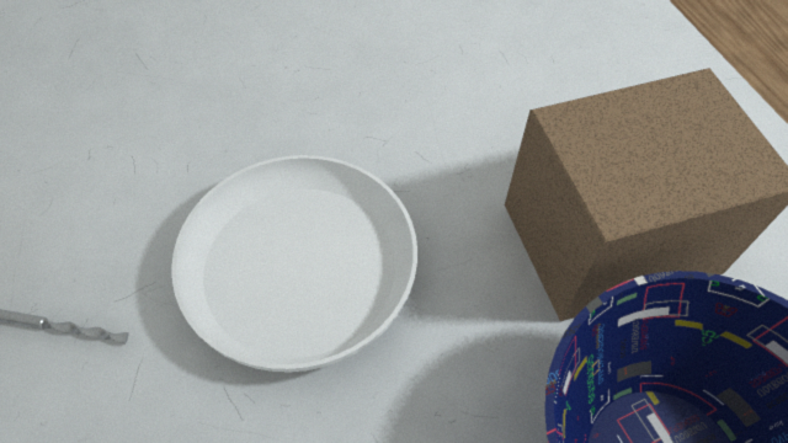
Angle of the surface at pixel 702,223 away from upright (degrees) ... 0 degrees
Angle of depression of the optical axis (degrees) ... 58 degrees
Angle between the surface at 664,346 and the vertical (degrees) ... 26 degrees
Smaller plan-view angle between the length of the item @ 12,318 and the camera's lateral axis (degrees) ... 10 degrees
